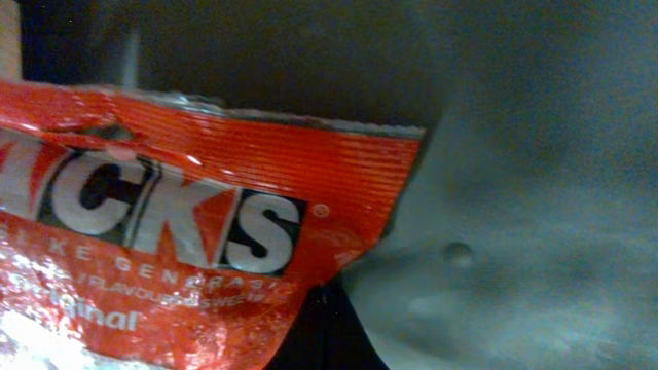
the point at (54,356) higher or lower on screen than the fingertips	Lower
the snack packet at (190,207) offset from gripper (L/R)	Left 1.3 inches
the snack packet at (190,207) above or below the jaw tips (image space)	Above
